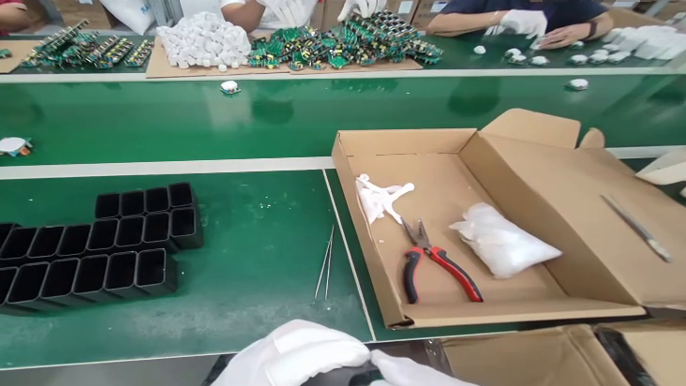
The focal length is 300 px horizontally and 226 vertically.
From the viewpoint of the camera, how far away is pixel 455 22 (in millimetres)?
1073

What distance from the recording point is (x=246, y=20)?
0.85m

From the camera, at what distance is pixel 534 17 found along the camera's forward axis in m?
1.05

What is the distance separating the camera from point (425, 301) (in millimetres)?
394

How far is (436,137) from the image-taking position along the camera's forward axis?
656 millimetres

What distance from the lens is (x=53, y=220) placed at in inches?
12.39

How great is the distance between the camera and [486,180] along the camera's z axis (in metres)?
0.56

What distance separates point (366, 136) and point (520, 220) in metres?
0.31

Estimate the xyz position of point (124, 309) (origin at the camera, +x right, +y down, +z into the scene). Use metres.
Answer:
(-0.261, 0.187, 0.308)

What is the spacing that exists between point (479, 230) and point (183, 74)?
0.81m

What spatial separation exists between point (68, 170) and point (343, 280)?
1.661 ft

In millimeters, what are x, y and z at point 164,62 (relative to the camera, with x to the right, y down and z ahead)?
(-486, -474, 744)

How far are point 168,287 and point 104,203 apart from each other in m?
0.18

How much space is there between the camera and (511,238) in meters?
0.43

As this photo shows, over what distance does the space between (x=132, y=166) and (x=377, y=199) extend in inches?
17.21

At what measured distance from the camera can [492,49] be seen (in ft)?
3.87

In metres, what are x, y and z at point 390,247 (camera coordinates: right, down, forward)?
(0.064, 0.102, 0.443)
